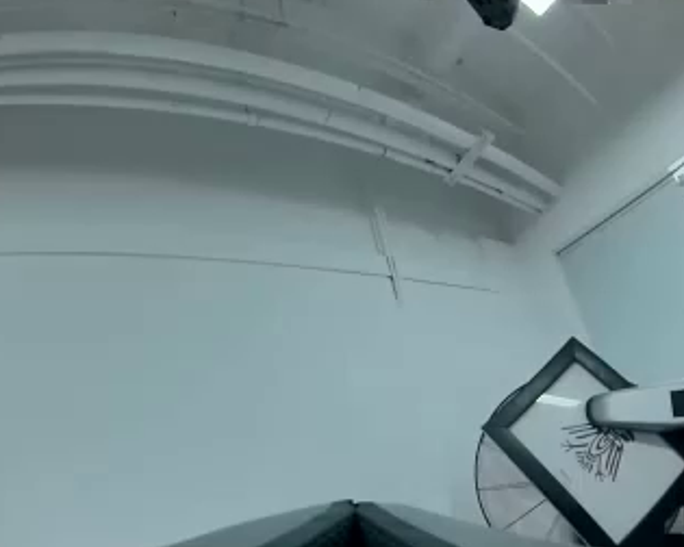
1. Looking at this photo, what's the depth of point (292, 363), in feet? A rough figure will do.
4
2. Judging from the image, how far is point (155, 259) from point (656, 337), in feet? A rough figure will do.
9
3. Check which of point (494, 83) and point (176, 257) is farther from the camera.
point (494, 83)
